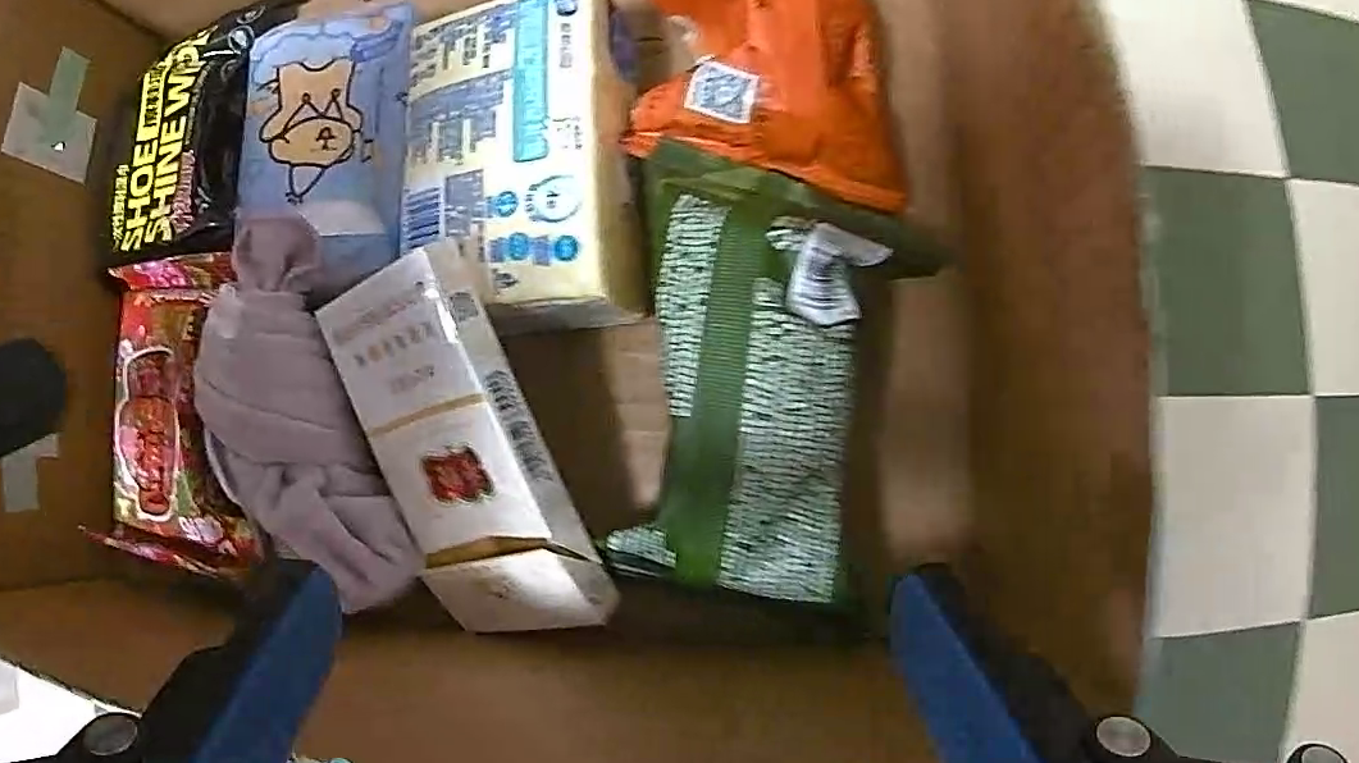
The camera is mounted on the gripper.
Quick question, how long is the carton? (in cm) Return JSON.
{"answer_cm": 10.6}
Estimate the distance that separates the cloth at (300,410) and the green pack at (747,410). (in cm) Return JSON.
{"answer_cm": 12.8}
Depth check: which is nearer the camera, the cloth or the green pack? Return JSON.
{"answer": "green pack"}
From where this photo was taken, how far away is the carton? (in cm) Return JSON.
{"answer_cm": 19.9}
